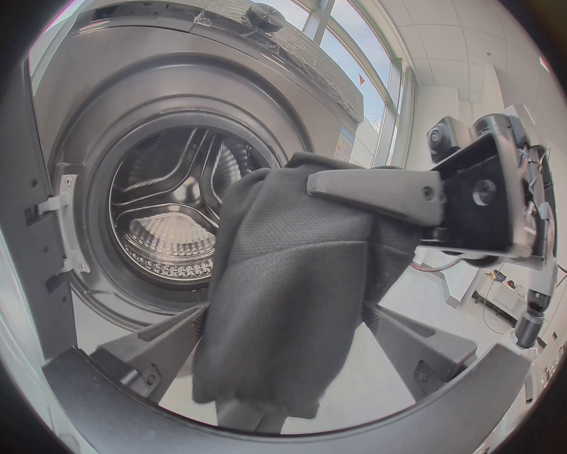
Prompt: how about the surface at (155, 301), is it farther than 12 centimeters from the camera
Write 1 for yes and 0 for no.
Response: 1

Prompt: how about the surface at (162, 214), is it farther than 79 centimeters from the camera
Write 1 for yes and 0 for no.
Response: 0

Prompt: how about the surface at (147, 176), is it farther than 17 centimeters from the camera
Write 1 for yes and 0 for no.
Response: 1

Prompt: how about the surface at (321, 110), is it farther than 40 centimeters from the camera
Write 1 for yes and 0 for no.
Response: 0

